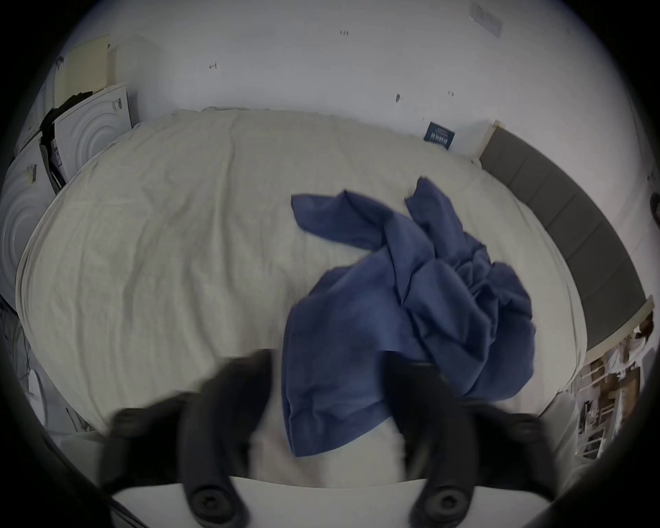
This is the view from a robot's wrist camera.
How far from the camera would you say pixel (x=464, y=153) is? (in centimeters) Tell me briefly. Somewhere near 89.5 centimetres.
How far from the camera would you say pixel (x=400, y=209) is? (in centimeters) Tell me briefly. Somewhere near 30.8 centimetres.
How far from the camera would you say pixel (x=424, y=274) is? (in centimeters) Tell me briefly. Somewhere near 19.3 centimetres.
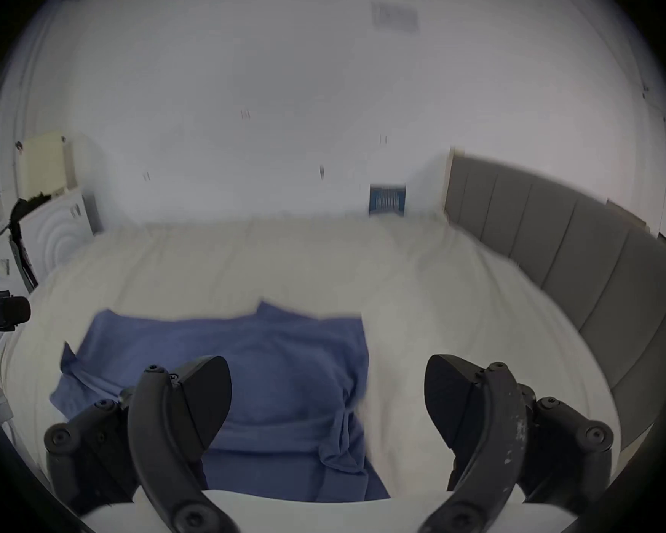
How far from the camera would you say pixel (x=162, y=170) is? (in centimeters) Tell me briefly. Somewhere near 81.8 centimetres.
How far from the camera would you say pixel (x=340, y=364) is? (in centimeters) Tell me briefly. Somewhere near 31.0 centimetres.
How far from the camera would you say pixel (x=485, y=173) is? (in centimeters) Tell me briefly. Somewhere near 59.7 centimetres.
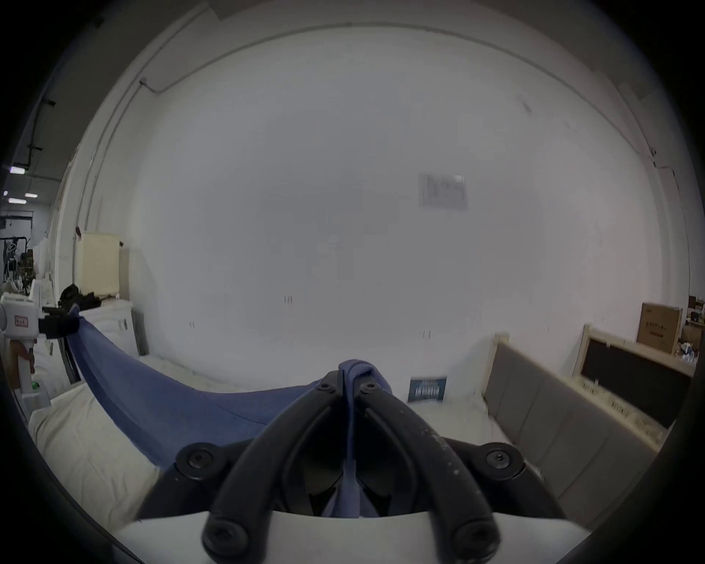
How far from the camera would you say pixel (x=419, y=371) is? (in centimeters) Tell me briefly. Somewhere near 82.8 centimetres.
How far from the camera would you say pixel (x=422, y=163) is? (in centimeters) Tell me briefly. Somewhere near 78.9 centimetres.
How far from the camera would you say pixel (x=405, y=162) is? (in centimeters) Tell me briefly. Somewhere near 79.5 centimetres.
